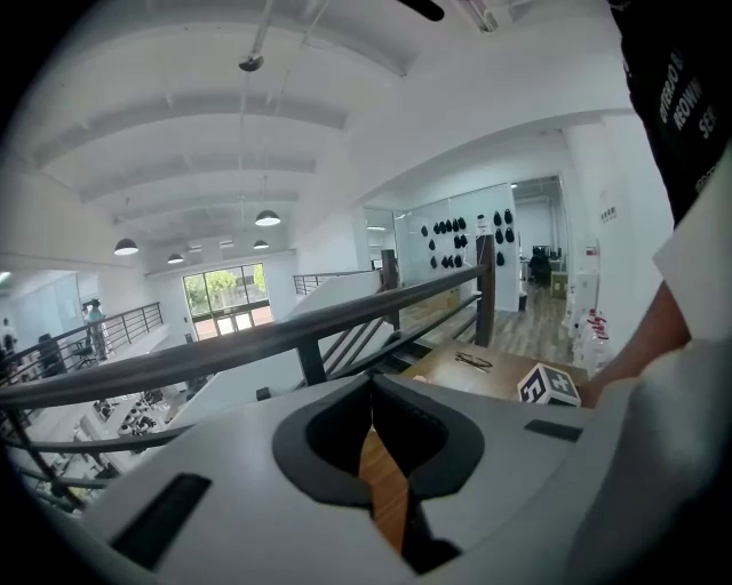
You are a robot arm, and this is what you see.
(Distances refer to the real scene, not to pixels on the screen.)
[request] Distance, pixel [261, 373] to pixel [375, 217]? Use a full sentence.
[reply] The straight-line distance between pixel [261, 373] and pixel [375, 217] is 4.16 m.
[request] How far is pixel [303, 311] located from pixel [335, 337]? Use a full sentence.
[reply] The 3D distance between pixel [303, 311] and pixel [335, 337] comes to 0.52 m.
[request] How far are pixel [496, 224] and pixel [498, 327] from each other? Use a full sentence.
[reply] The distance separating pixel [496, 224] and pixel [498, 327] is roughly 1.86 m.
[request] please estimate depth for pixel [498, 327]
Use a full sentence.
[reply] The camera depth at pixel [498, 327] is 2.22 m.
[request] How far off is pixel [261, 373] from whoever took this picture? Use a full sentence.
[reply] The camera sees pixel [261, 373] at a depth of 1.62 m.
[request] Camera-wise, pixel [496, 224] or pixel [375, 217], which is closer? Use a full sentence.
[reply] Measured from the camera, the closer of pixel [496, 224] and pixel [375, 217] is pixel [496, 224].
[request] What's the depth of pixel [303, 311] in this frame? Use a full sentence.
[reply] In this image, the depth of pixel [303, 311] is roughly 1.88 m.
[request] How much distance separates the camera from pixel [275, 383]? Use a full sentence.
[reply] The camera is separated from pixel [275, 383] by 1.70 m.
